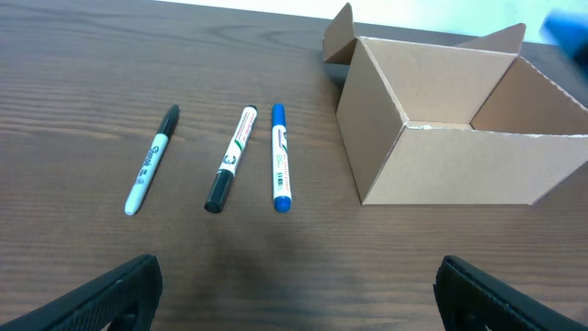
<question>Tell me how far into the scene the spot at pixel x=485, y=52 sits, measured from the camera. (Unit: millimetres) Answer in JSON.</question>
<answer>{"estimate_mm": 322}</answer>
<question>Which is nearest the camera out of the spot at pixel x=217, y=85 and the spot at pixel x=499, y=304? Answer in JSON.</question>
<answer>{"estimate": "spot at pixel x=499, y=304"}</answer>
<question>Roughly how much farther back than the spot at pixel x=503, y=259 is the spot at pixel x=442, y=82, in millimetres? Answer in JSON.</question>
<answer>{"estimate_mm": 82}</answer>
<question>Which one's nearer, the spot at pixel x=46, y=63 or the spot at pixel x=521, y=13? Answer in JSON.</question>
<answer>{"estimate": "spot at pixel x=46, y=63"}</answer>
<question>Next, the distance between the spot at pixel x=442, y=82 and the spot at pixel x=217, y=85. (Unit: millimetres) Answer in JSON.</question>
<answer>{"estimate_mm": 273}</answer>
